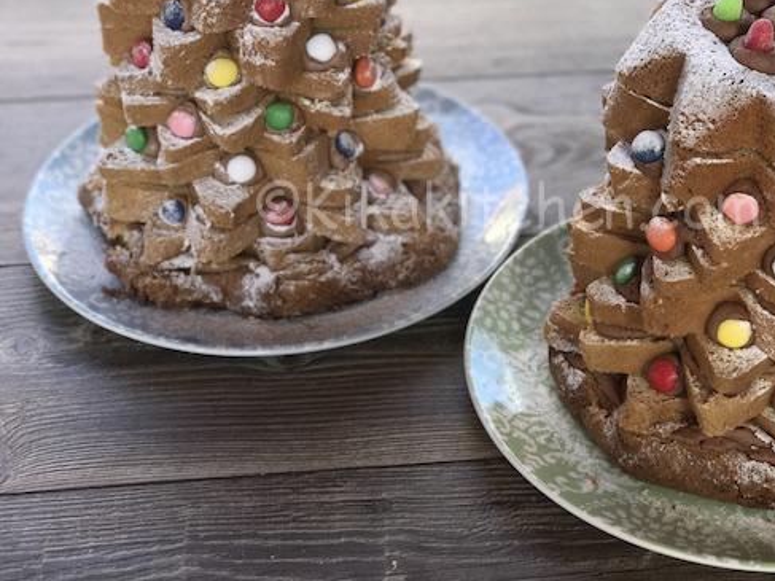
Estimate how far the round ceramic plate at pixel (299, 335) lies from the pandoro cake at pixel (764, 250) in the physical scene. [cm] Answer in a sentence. The real-world distance between the pandoro cake at pixel (764, 250) and the round ceramic plate at pixel (299, 335) is approximately 26.9 cm.
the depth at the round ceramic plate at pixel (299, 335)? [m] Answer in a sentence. The range from the camera to the round ceramic plate at pixel (299, 335) is 1.027 m.
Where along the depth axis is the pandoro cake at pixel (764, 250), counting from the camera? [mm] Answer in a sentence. The pandoro cake at pixel (764, 250) is at a depth of 893 mm.
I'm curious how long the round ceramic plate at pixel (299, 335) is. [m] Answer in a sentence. At its longest, the round ceramic plate at pixel (299, 335) measures roughly 0.268 m.
